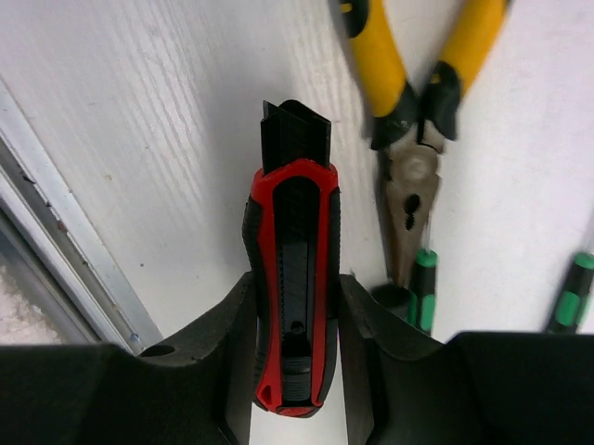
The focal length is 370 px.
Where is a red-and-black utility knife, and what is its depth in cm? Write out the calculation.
Location: (291, 220)
Edges: (249, 258), (338, 258)
Size in pixels = 338 - 249 = 89 px
Real size ≈ 3.0 cm
Distance = focal length · real size / size in pixels = 370 · 3.0 / 89 = 12.5 cm
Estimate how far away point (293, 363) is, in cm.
14.1
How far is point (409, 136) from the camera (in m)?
0.126
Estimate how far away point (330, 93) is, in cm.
12.6
